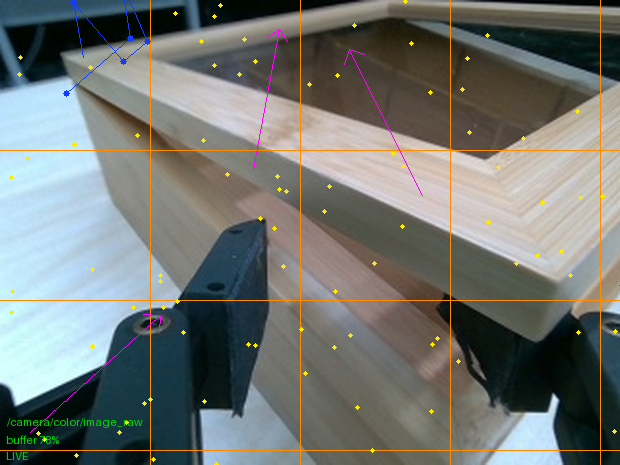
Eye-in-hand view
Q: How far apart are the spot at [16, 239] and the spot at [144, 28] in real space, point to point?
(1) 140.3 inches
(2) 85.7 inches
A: (2)
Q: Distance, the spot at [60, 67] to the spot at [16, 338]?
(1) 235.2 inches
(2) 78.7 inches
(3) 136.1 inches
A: (2)
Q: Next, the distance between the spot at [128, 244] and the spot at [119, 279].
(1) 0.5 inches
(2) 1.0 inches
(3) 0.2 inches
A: (2)
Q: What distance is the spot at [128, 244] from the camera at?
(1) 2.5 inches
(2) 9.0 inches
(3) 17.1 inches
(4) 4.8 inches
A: (2)
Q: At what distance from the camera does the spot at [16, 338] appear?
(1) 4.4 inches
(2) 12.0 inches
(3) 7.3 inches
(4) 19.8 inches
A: (3)
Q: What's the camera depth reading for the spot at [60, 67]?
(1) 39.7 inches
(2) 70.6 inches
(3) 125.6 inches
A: (2)
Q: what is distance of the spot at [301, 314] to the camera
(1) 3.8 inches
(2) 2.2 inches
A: (1)
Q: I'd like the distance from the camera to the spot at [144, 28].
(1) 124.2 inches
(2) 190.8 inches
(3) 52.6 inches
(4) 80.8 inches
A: (4)
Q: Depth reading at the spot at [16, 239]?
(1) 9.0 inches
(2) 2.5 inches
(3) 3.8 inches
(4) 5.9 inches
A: (1)
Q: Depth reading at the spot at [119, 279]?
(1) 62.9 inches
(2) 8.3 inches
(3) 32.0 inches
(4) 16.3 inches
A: (2)
